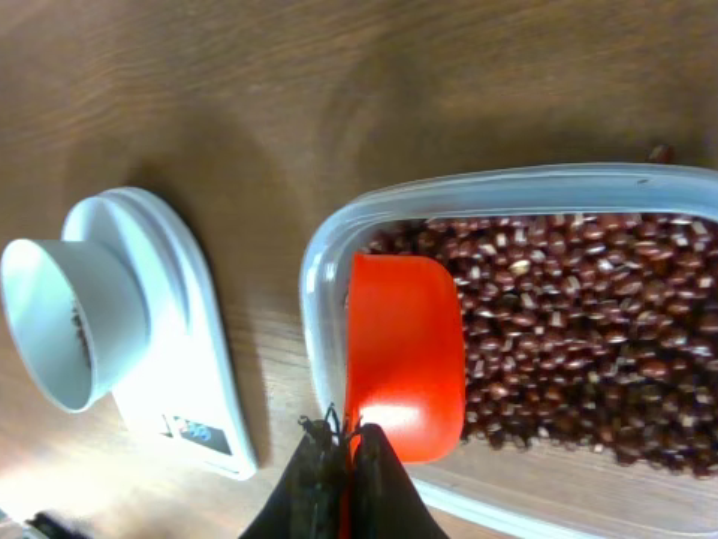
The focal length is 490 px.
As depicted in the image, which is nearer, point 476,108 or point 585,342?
point 585,342

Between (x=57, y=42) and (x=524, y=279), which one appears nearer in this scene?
(x=524, y=279)

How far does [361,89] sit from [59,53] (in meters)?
0.296

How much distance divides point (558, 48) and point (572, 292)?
0.096 metres

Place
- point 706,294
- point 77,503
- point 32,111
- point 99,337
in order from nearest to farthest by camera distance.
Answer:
1. point 706,294
2. point 99,337
3. point 32,111
4. point 77,503

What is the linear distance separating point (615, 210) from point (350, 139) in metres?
0.150

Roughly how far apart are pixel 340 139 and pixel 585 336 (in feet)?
0.500

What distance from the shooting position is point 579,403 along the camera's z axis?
0.586ft

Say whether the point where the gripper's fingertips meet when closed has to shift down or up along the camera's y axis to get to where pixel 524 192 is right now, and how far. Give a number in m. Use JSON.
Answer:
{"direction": "up", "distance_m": 0.057}

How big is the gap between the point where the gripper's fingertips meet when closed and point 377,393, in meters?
0.014

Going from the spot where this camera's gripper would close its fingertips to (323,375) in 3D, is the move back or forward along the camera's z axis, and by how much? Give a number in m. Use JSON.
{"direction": "forward", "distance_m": 0.103}

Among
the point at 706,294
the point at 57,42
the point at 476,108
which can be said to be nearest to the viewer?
the point at 706,294

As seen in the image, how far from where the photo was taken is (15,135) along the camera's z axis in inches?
18.19

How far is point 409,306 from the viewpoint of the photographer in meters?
0.112

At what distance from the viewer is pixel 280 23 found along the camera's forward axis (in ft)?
0.847

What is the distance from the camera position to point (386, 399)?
105 mm

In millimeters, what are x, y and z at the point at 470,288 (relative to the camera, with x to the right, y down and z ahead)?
(41, 7, 178)

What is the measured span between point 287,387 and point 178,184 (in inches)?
6.28

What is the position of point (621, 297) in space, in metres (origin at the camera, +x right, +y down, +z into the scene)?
(0.089, 0.009, 0.165)

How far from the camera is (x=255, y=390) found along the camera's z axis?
0.346 m

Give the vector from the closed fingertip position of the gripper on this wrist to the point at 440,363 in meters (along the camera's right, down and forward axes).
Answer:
(0.019, -0.014, 0.014)

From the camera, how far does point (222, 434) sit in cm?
35.0

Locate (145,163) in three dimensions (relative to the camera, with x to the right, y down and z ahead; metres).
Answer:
(-0.157, -0.078, 0.354)

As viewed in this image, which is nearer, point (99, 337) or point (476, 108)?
point (476, 108)

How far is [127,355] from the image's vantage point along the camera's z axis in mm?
312

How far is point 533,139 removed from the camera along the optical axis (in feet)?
0.661
